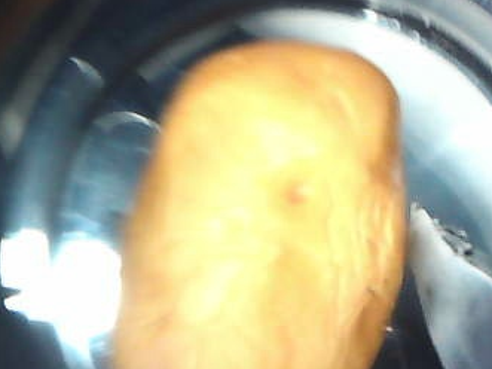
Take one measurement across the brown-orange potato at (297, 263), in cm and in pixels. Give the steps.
True size ≈ 5.0 cm
Edges: (123, 243), (402, 276)
Apparent size = √((402 − 123)² + (276 − 243)²) = 281 px
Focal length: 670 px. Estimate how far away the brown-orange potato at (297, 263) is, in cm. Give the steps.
Distance from the camera = focal length × true size ÷ apparent size = 670 × 5.0 ÷ 281 = 11.9 cm
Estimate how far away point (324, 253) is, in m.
0.110
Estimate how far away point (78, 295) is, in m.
0.187
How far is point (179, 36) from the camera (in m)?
0.193
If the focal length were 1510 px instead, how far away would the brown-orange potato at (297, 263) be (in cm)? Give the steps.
Distance from the camera = focal length × true size ÷ apparent size = 1510 × 5.0 ÷ 281 = 26.9 cm
